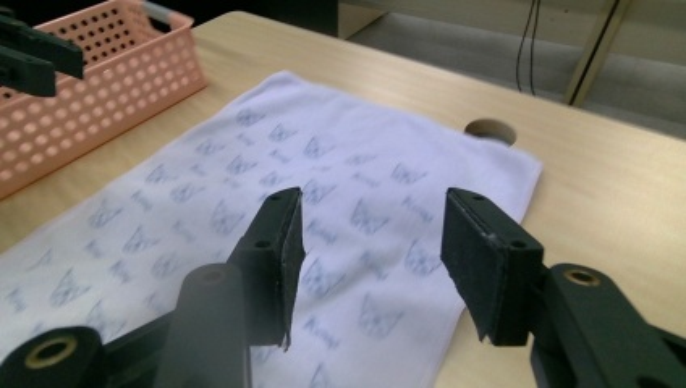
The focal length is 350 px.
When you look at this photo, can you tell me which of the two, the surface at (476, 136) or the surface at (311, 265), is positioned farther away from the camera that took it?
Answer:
the surface at (476, 136)
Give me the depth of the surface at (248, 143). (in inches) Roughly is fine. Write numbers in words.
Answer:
fifteen inches
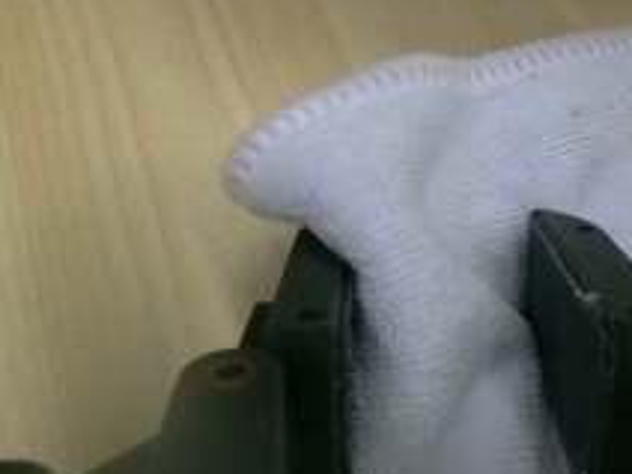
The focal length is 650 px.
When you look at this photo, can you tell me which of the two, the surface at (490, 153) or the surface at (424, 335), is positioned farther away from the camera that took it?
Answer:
the surface at (490, 153)
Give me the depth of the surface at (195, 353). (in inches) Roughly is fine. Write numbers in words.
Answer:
five inches
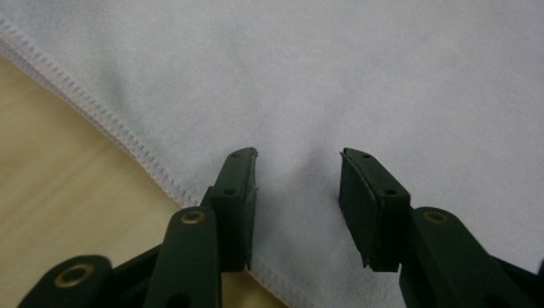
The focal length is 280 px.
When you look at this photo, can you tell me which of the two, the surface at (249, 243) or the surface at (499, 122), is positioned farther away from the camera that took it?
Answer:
the surface at (499, 122)
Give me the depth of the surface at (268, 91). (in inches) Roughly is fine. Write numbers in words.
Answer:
six inches
